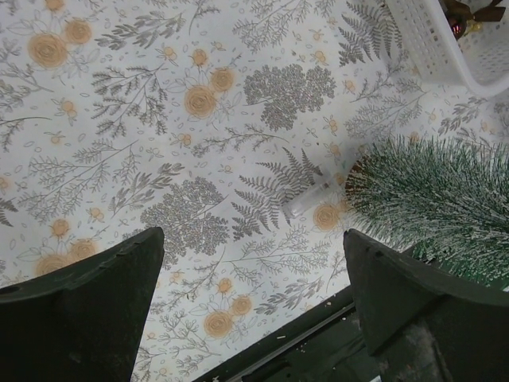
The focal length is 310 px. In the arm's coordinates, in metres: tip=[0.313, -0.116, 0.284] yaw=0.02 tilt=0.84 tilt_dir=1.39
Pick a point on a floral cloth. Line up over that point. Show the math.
Floral cloth: at (184, 117)
Where the gripper would land: (208, 197)
Error right in the picture ≈ -0.032 m
Error up in the picture ≈ 0.104 m
Picture right, in the arm's axes = (cos(yaw), sin(yaw)) = (cos(0.02), sin(0.02)) = (1.000, 0.020)
Picture up, in the arm's axes = (-sin(yaw), cos(yaw)) = (-0.020, 1.000)
Move = error right * picture right + error up * picture up = -0.032 * (1.000, 0.020) + 0.104 * (-0.020, 1.000) = (-0.034, 0.103) m
Target = tip + move = (0.313, -0.116) + (-0.034, 0.103) = (0.279, -0.013) m
Length of the move = sqrt((-0.034)^2 + 0.103^2) = 0.108 m
Lined up before the move (within 0.02 m)? 0.108 >= 0.02, so no
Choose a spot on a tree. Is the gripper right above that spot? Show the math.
Tree: at (435, 194)
Where the gripper would land: (208, 197)
Error right in the picture ≈ 0.183 m
Error up in the picture ≈ 0.014 m
Picture right, in the arm's axes = (cos(yaw), sin(yaw)) = (cos(0.02), sin(0.02)) = (1.000, 0.020)
Picture up, in the arm's axes = (-sin(yaw), cos(yaw)) = (-0.020, 1.000)
Move = error right * picture right + error up * picture up = 0.183 * (1.000, 0.020) + 0.014 * (-0.020, 1.000) = (0.183, 0.018) m
Target = tip + move = (0.313, -0.116) + (0.183, 0.018) = (0.496, -0.098) m
Length of the move = sqrt(0.183^2 + 0.018^2) = 0.184 m
Lined up (within 0.02 m)? 0.184 >= 0.02, so no
